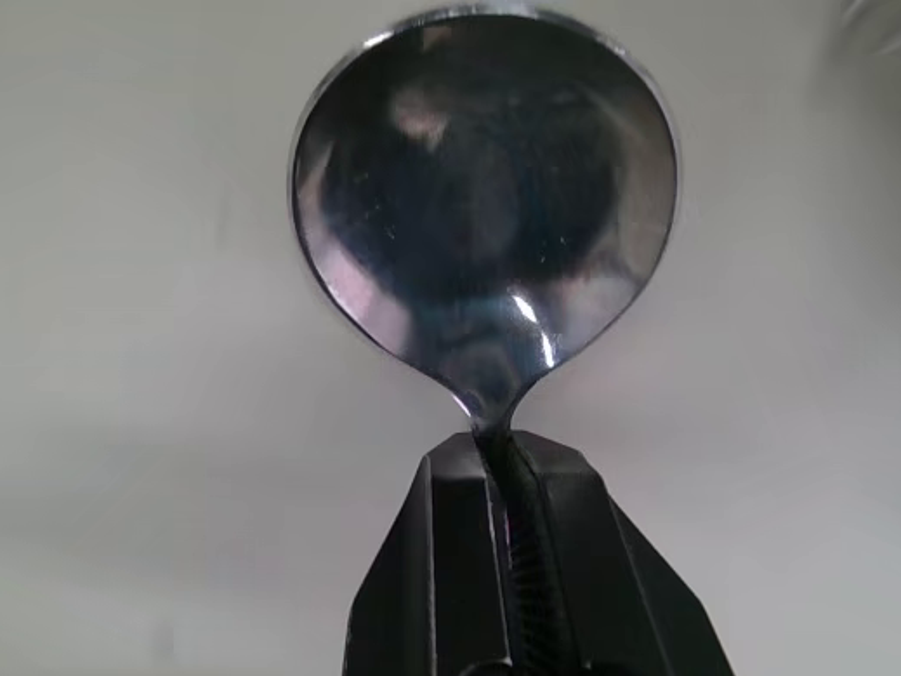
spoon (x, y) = column 486, row 204
